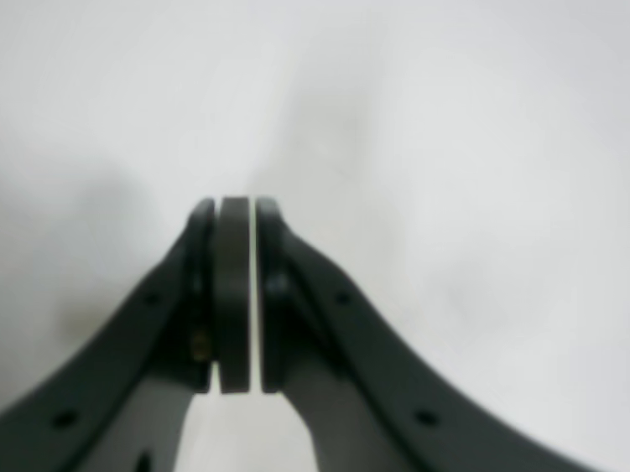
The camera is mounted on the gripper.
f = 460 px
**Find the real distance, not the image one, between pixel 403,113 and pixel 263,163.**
2.7 inches

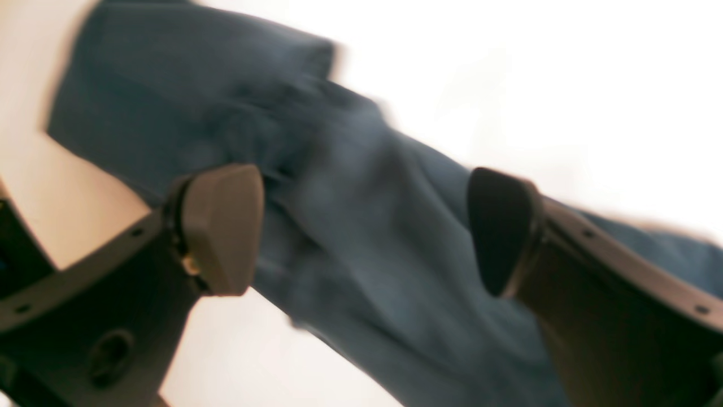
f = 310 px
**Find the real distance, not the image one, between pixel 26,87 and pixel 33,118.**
1.2 inches

